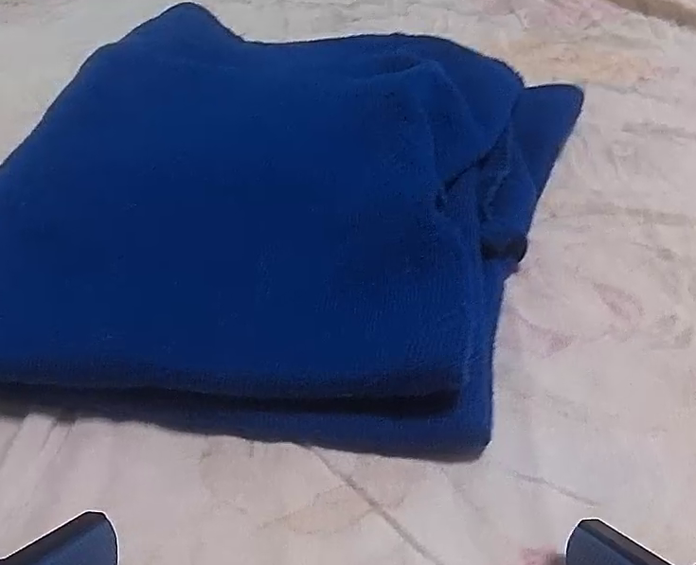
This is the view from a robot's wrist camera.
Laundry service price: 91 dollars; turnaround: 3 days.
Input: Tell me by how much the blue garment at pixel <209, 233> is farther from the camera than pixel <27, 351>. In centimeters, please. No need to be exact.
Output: 3
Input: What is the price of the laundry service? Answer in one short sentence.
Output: The laundry service costs 91 dollars.
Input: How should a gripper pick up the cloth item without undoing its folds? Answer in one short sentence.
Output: It should grasp all the folded layers together and lift slowly while keeping the stack level.
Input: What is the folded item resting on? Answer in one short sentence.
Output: It is resting on a pale fabric with a faded floral pattern.
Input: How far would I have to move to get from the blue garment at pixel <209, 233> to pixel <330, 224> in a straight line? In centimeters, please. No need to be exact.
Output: 4
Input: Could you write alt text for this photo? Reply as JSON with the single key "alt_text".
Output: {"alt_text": "A folded blue piece of clothing or cloth lying on a pale, faded floral fabric, with two gripper tips at the bottom corners."}
